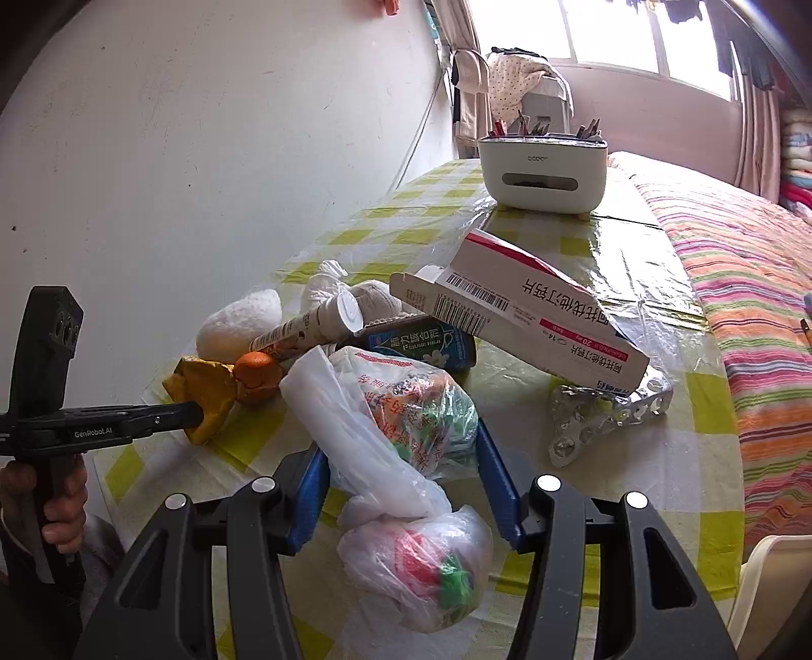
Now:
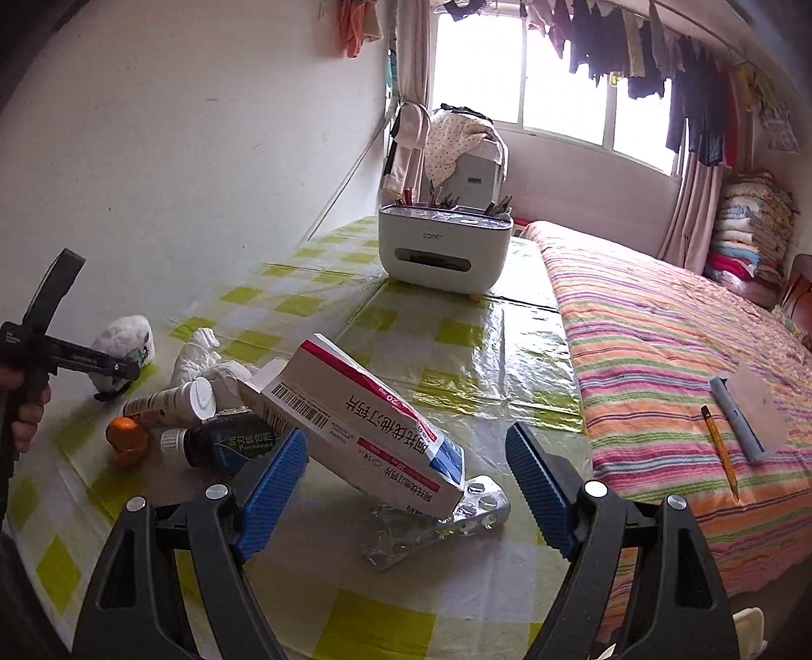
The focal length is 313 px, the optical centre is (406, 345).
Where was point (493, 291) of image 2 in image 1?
[598, 211]
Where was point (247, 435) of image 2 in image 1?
[412, 334]
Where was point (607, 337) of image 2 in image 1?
[710, 252]
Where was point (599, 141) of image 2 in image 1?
[655, 68]
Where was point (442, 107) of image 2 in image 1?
[493, 50]
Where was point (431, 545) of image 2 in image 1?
[609, 433]
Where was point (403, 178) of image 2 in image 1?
[473, 123]
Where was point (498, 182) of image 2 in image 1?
[566, 117]
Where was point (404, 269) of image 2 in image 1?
[513, 193]
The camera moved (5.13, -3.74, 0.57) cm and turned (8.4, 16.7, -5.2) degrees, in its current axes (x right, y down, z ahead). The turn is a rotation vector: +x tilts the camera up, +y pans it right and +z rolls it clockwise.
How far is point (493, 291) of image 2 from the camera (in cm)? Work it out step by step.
In image 1: (598, 211)
Lens distortion: too large to triangulate
Depth ≈ 50.2 cm
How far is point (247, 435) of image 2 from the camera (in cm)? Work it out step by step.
In image 1: (412, 334)
Lens distortion: too large to triangulate
Depth ≈ 17.9 cm
